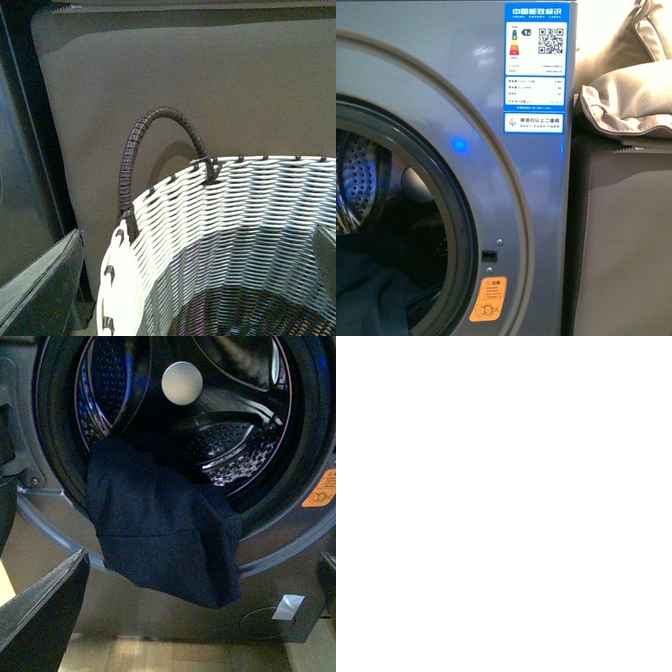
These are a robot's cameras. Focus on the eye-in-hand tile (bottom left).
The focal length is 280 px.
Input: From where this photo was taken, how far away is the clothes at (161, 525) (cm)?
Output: Its depth is about 42.6 centimeters.
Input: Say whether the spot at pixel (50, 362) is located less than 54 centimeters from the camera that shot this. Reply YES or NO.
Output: YES
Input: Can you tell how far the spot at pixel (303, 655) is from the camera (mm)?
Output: About 613 millimeters from the camera.
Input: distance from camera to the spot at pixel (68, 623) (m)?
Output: It's 0.087 meters away.
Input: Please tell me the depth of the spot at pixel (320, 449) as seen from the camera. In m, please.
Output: About 0.363 meters.
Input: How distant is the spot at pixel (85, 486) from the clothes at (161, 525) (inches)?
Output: Looks like 5.3 inches.
